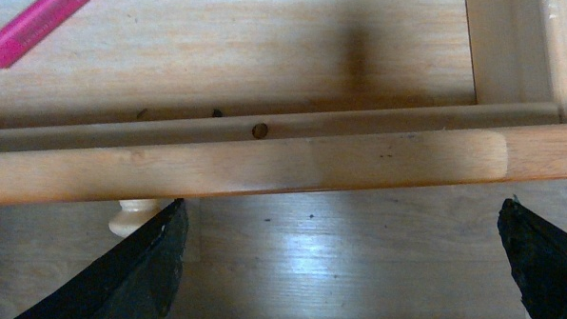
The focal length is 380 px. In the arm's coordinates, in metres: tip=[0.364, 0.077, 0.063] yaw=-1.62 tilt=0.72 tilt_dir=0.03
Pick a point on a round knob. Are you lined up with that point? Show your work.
Round knob: pixel (134, 218)
Spot straight below the gripper: (331, 200)
Gap right in the picture ≈ -0.085 m
Gap up in the picture ≈ -0.007 m
Picture right, in the arm's axes = (cos(yaw), sin(yaw)) = (cos(-1.62), sin(-1.62)) = (-0.049, -0.999)
Picture up, in the arm's axes = (-sin(yaw), cos(yaw)) = (0.999, -0.049)
Move = gap right × picture right + gap up × picture up = -0.085 × (-0.049, -0.999) + (-0.007) × (0.999, -0.049) = (-0.003, 0.085) m
Target = tip + move = (0.364, 0.077) + (-0.003, 0.085) = (0.361, 0.162) m
Length of the move = √((-0.003)² + 0.085²) = 0.085 m
Lined up (within 0.02 m)? 0.085 ≥ 0.02, so no
